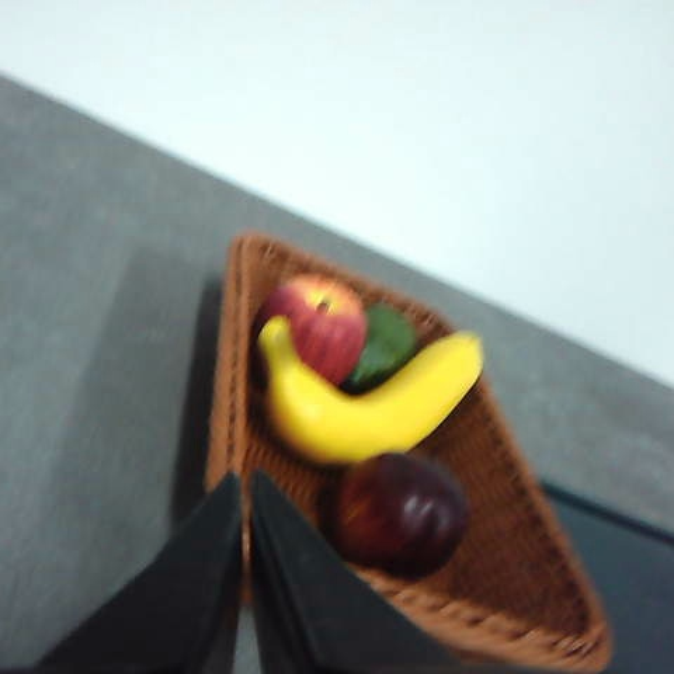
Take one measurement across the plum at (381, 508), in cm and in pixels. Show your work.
True size ≈ 6.3 cm
Edge pixels: (335, 492), (463, 536)
Size in the image = √((463 - 335)² + (536 - 492)²) = 135 px
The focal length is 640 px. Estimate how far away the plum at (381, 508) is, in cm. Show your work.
Distance from the camera = focal length · true size / size in the image = 640 · 6.3 / 135 = 29.9 cm
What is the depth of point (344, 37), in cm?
64.2
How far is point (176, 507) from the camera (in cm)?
31.0
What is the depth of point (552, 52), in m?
0.646
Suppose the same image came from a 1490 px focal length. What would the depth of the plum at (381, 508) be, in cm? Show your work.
Distance from the camera = focal length · true size / size in the image = 1490 · 6.3 / 135 = 69.5 cm
